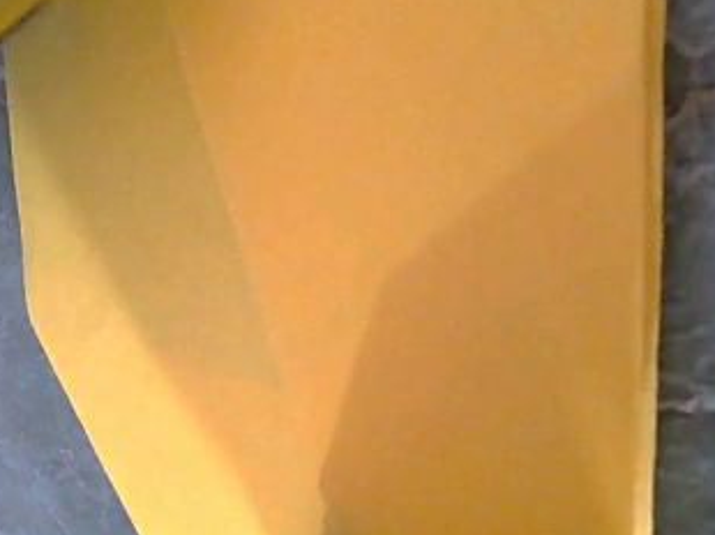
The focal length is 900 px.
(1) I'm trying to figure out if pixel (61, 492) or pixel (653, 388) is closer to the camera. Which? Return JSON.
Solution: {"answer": "pixel (653, 388)"}
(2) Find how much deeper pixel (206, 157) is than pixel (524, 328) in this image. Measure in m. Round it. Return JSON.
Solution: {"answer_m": 0.02}
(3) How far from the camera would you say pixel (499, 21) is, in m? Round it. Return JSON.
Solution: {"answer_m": 0.07}
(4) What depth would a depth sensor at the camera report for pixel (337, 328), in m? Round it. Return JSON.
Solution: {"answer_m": 0.08}
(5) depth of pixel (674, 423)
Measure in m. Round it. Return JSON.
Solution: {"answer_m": 0.06}
